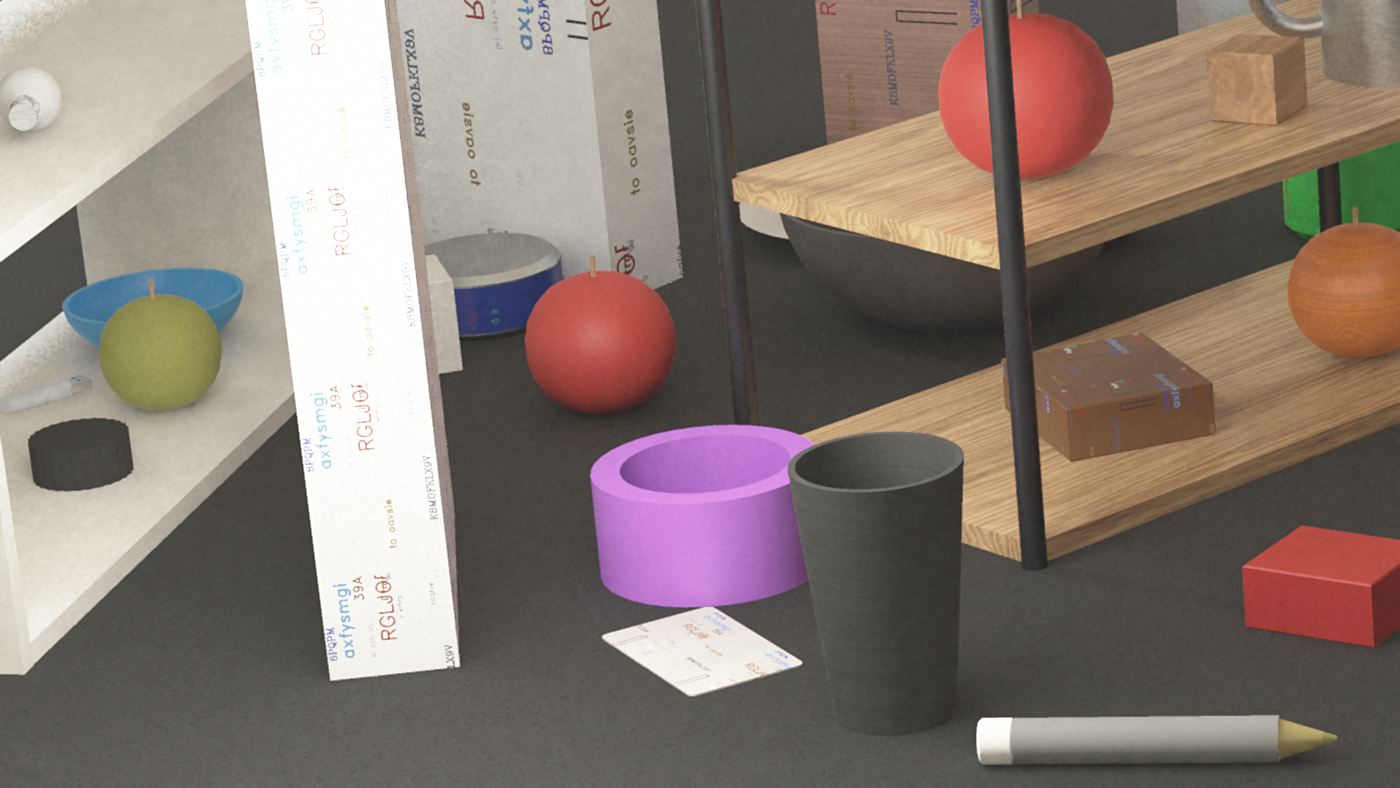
Checking: how far is the surface at (x=637, y=659) from my camera right now?
=> Depth: 6.6 feet.
The can at pixel (x=497, y=280) and the marker at pixel (x=1143, y=740): which of them is farther from the lens?
=> The can is more distant.
Compute the norm of the vector from the surface at (x=586, y=289) to the can at pixel (x=497, y=280).
=> Roughly 0.5 feet in a straight line.
Does the gap between the lens and the surface at (x=4, y=597) exceed 5.1 feet?
=> yes
Let me check the distance from the block at pixel (x=1326, y=587) to the marker at pixel (x=1143, y=740).
=> The distance is about 0.5 feet.
I'd like the distance from the camera to the block at pixel (x=1326, y=587).
=> The block at pixel (x=1326, y=587) sits about 6.4 feet away.
Let me know whether the surface at (x=296, y=450) is farther from the camera than 10 feet.
=> no
How far does the camera sit from the surface at (x=586, y=289)?
=> About 7.5 feet from the camera.
